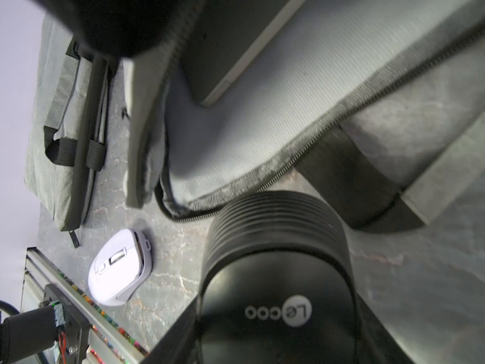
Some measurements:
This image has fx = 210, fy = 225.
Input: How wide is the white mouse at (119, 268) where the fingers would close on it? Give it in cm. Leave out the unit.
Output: 5.7
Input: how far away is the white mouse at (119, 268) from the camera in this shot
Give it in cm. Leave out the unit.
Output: 21.9
